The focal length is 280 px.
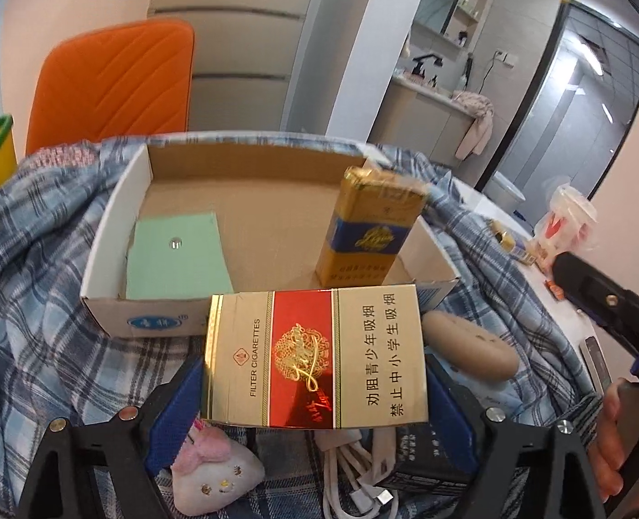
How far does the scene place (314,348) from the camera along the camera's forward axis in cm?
9.9

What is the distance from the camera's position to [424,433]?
0.375 ft

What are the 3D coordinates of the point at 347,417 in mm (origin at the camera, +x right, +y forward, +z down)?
(10, 85, 54)

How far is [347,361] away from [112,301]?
0.113 metres

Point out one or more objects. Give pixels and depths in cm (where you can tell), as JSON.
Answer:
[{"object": "pink-bowed plush bunny", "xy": [215, 472], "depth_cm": 8.5}, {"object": "white cable", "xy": [357, 485]}, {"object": "orange chair", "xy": [115, 79], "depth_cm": 29.3}, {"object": "green card", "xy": [176, 257], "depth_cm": 17.6}, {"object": "cardboard box", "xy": [115, 230], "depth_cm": 15.1}]

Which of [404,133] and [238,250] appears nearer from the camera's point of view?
[238,250]

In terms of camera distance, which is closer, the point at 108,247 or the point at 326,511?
the point at 326,511

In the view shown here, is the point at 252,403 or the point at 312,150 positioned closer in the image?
the point at 252,403

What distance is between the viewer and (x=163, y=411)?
66 millimetres

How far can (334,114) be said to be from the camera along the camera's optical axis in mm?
1122

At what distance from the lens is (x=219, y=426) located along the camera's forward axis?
11.9cm

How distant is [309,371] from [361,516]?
0.094 meters

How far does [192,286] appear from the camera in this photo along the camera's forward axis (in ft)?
0.534

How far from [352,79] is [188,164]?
105.4 centimetres

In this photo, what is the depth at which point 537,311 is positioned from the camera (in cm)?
22.0

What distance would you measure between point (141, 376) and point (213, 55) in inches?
37.11

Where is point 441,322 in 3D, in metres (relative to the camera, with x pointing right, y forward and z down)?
(0.078, 0.163, 0.039)

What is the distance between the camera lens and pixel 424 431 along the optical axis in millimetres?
116
